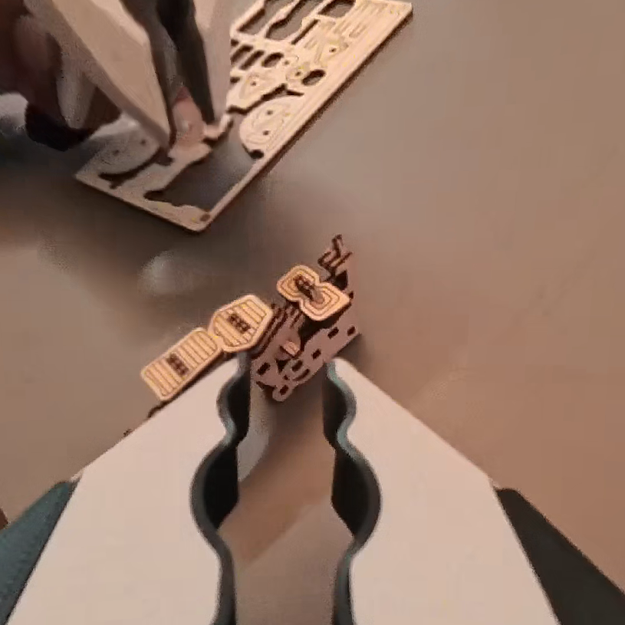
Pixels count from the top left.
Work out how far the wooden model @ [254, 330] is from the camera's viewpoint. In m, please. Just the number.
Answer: 0.180
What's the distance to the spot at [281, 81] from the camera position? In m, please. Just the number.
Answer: 0.326
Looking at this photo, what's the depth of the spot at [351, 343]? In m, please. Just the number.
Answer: 0.219
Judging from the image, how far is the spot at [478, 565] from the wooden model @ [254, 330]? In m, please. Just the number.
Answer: 0.113
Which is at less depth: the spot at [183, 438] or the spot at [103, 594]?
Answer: spot at [103, 594]
